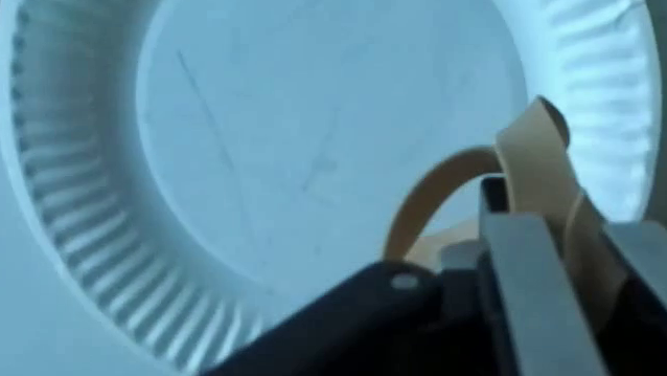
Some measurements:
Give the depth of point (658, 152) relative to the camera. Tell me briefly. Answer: Close to 24.1 cm.
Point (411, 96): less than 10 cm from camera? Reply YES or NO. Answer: NO
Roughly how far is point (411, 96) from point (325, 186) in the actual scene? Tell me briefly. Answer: Just about 4.6 cm.
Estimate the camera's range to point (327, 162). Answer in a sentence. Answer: Point (327, 162) sits about 27.7 cm away.
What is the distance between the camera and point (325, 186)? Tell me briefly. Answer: Roughly 28.0 cm from the viewpoint.
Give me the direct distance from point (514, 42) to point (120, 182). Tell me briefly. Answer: approx 15.1 cm
